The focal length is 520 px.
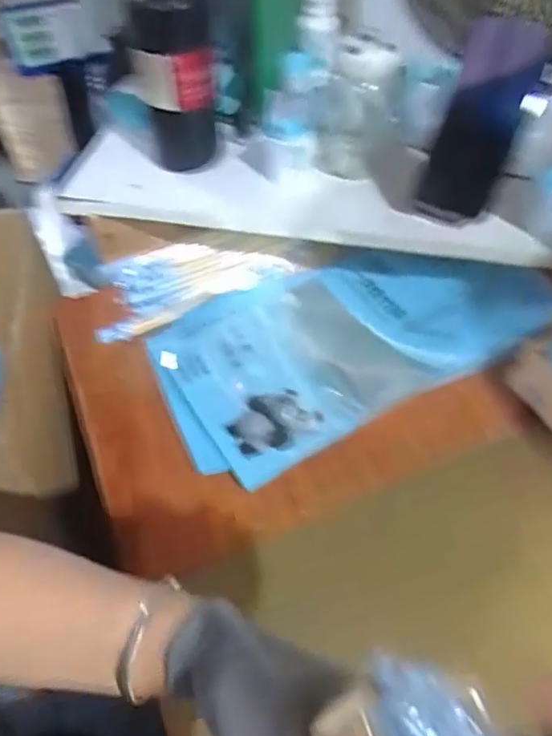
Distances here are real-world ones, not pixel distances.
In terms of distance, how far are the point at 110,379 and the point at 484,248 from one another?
0.416m

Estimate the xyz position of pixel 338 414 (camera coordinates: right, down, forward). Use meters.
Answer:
(0.063, 0.048, 0.533)

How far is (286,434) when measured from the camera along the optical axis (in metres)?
0.515

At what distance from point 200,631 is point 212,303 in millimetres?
418

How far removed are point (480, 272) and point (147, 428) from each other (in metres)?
0.404

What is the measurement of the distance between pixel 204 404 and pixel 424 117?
43.2 cm

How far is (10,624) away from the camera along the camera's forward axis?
27.4 cm

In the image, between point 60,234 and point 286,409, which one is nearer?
point 286,409

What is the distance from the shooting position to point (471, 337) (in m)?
0.581

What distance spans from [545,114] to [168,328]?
0.444m

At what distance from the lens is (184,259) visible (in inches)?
25.09

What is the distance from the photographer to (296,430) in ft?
1.702

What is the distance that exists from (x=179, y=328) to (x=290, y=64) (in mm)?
370

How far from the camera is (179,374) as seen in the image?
1.835 feet

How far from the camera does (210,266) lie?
0.636 m

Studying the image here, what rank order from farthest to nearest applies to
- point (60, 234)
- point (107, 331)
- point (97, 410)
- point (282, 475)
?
point (60, 234) > point (107, 331) > point (97, 410) > point (282, 475)

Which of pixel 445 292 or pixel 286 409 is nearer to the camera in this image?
pixel 286 409

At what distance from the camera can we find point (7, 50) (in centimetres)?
142.8

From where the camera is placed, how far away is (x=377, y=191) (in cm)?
58.1

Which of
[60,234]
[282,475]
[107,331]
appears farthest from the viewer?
[60,234]

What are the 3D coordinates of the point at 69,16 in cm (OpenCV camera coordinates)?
(-51.2, -87.1, 129.4)

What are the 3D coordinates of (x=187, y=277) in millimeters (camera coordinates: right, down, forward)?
(-107, -109, 632)
